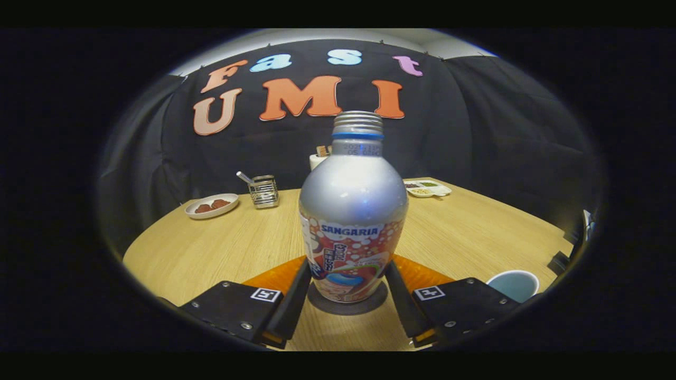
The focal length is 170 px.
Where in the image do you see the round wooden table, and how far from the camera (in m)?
(222, 248), 0.275 m

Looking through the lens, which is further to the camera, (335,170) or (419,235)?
(419,235)

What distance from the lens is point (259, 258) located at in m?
0.25

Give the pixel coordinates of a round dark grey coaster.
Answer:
[322,305]

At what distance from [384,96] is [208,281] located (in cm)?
89.7

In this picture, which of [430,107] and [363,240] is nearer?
[363,240]

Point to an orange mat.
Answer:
[422,274]

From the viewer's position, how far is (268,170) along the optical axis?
0.72 meters

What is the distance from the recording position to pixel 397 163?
774 mm

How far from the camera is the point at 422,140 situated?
734 millimetres

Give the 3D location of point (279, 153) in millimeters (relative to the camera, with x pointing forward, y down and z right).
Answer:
(692, -213, -272)

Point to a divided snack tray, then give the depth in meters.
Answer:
[428, 188], 0.549 meters

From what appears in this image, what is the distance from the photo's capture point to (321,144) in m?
0.70

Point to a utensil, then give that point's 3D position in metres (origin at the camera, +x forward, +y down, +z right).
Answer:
(263, 191), at (0.450, -0.018, -0.220)

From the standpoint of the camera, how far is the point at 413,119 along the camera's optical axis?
2.253ft

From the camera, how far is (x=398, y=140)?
28.64 inches

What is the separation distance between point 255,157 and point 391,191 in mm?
752

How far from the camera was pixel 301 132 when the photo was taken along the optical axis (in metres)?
0.67

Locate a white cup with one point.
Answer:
[513,285]

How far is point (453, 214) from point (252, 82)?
36.91 inches

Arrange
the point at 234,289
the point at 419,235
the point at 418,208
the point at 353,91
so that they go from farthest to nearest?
the point at 353,91, the point at 418,208, the point at 419,235, the point at 234,289

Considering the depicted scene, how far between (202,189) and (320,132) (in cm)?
71.0

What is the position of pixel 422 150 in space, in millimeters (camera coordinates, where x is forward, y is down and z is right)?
(759, -261, 397)
